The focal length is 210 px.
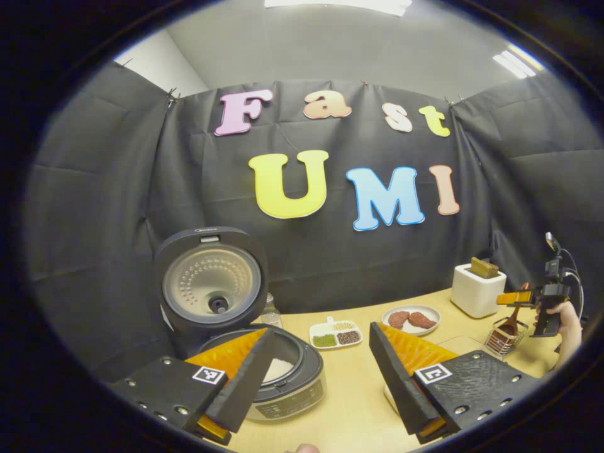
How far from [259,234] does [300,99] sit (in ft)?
2.743

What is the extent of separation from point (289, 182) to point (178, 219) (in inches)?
20.96

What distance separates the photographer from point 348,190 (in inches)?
33.75

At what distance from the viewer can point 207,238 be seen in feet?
1.074

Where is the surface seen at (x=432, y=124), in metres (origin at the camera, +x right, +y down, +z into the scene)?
(0.763, -0.714, 0.865)

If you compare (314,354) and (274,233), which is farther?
(274,233)

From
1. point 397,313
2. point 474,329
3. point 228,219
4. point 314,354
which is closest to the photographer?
point 314,354

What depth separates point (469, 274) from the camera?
19.76 inches

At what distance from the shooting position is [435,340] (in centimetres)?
40.2

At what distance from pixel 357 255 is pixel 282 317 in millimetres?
450

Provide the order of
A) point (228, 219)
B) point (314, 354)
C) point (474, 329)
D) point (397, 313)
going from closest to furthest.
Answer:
point (314, 354) → point (474, 329) → point (397, 313) → point (228, 219)

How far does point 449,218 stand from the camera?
85.0 centimetres

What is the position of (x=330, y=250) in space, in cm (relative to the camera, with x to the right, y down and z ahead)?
(12.2, 11.5, 84.8)

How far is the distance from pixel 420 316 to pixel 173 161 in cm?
129.8

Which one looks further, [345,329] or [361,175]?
[361,175]

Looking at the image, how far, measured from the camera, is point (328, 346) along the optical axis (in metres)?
0.493

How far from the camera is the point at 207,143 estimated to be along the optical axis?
2.712 feet

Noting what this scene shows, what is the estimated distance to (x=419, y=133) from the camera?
2.844ft

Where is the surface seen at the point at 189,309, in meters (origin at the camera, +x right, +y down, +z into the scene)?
(-0.234, 0.187, 0.329)

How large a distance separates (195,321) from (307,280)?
1.859 ft

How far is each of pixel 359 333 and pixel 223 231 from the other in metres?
0.530

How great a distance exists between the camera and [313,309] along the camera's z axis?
2.753ft

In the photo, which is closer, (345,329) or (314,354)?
(314,354)
